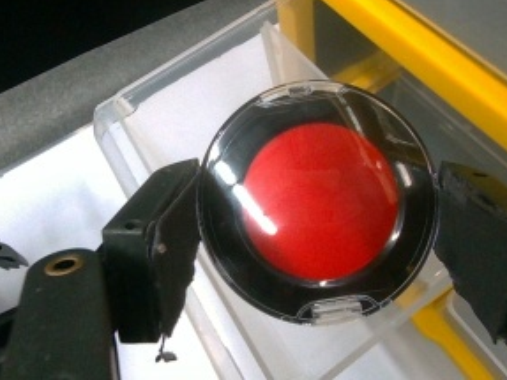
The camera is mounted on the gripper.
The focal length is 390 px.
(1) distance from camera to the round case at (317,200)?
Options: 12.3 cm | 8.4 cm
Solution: 8.4 cm
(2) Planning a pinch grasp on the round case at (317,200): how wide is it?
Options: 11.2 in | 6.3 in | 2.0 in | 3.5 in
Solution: 2.0 in
